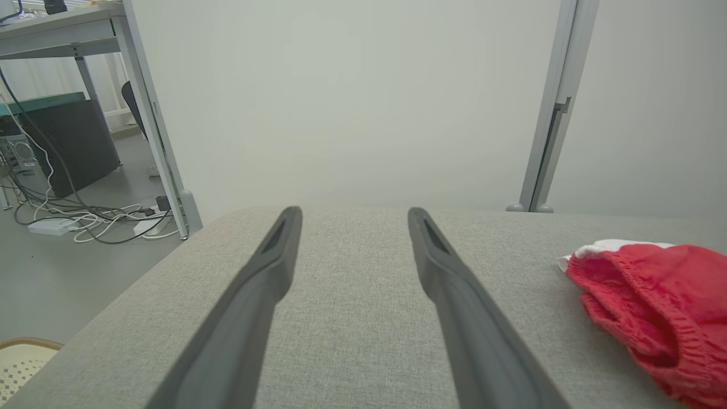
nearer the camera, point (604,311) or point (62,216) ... Point (604,311)
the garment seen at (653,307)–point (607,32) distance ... 60.4 cm
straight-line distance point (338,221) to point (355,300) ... 17.5 cm
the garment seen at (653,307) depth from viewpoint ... 17.8 cm
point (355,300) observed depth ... 26.9 cm
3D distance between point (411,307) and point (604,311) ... 14.9 cm
